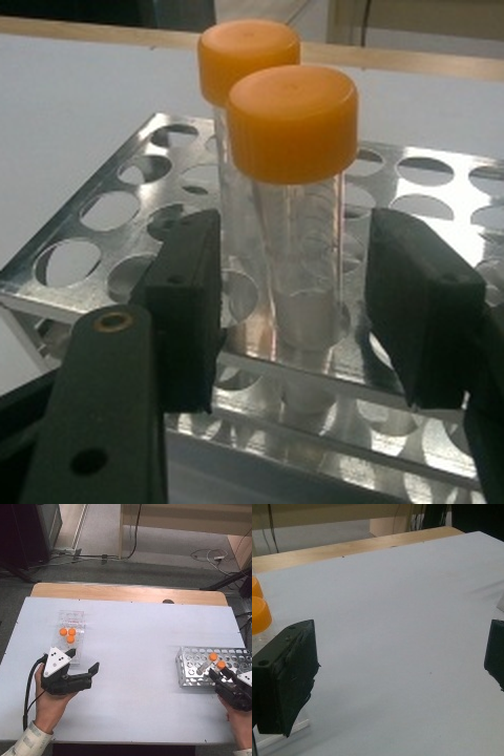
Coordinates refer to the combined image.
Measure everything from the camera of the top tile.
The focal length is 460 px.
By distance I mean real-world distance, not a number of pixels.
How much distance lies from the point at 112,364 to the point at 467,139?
29.8cm

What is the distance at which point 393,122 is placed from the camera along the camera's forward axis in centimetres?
31.7

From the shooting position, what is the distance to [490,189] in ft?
0.482

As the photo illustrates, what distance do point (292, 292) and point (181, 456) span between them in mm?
102

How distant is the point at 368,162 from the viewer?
16.2cm

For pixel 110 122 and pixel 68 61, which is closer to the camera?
pixel 110 122

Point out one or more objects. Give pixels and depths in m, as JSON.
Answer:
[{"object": "orange-capped tube", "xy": [295, 211], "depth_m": 0.081}]

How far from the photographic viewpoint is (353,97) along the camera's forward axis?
6.8 centimetres

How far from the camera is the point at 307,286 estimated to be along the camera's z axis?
0.287ft

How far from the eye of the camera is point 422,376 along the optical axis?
77 millimetres

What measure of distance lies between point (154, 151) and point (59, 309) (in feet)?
0.238

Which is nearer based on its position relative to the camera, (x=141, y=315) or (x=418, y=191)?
(x=141, y=315)

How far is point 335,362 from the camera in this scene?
0.301ft

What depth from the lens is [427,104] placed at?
334mm

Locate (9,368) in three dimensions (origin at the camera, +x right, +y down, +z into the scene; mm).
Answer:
(-101, 48, 191)

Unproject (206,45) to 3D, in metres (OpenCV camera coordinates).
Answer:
(-0.009, -0.040, 0.088)

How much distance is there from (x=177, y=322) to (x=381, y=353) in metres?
0.042
